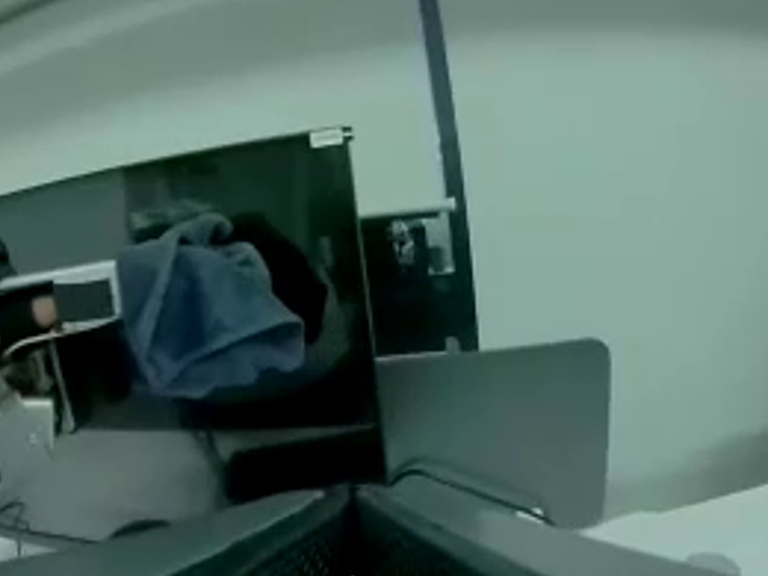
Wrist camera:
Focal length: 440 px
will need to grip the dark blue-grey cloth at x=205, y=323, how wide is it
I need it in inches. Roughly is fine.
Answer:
3 in
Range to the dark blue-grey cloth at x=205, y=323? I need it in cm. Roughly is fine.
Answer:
23 cm
